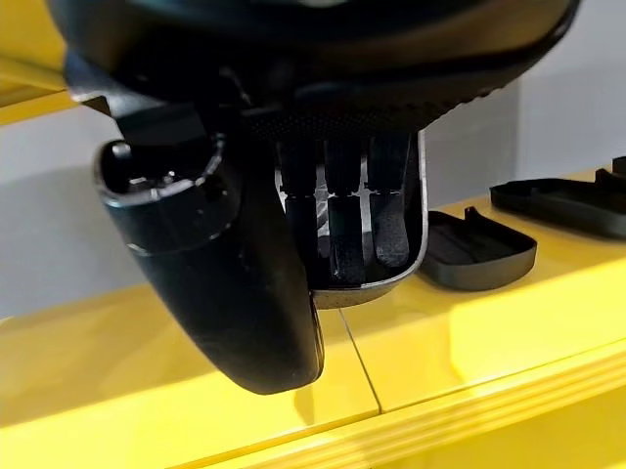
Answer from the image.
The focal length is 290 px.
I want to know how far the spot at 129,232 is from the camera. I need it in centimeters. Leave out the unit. 5.6
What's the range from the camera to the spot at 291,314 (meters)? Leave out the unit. 0.079
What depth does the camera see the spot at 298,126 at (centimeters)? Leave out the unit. 6.2
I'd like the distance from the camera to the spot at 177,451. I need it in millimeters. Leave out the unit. 206
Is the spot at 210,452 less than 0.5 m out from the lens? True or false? True
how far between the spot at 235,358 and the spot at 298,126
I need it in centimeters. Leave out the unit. 6.0
